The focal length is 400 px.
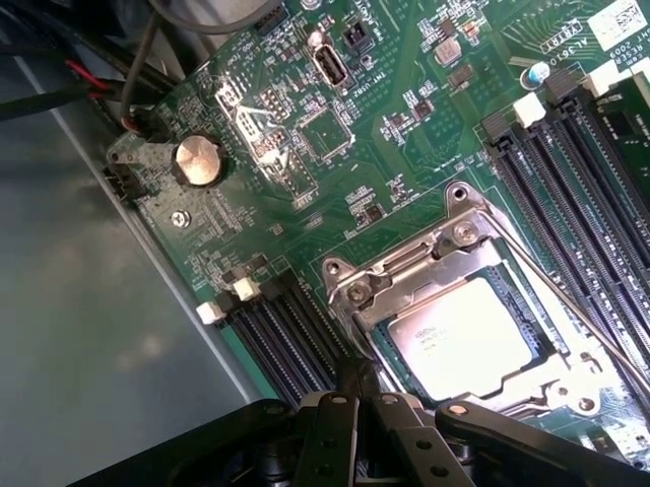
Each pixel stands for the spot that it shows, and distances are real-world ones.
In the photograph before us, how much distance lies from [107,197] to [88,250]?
0.106ft

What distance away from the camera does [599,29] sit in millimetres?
126

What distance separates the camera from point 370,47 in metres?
0.14

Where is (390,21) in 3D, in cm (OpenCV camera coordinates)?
(2.3, -8.0, 13.9)

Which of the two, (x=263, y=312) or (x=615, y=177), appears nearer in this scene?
(x=615, y=177)

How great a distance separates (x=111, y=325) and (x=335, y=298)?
84 millimetres

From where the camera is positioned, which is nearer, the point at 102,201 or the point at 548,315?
the point at 548,315

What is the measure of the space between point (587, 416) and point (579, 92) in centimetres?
12.0

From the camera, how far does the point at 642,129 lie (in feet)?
0.35

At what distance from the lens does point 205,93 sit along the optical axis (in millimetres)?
161

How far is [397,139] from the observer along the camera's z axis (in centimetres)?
14.8

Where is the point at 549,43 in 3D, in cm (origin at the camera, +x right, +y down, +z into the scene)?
(7.4, -6.8, 13.0)

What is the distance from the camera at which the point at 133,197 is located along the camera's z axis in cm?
17.4

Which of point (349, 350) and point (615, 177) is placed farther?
point (349, 350)

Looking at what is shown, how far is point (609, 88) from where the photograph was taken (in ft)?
0.37

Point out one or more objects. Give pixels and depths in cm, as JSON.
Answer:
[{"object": "cpu", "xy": [463, 341], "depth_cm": 15.0}, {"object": "motherboard socket", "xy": [478, 303], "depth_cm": 14.6}]

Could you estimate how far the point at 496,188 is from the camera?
0.469ft
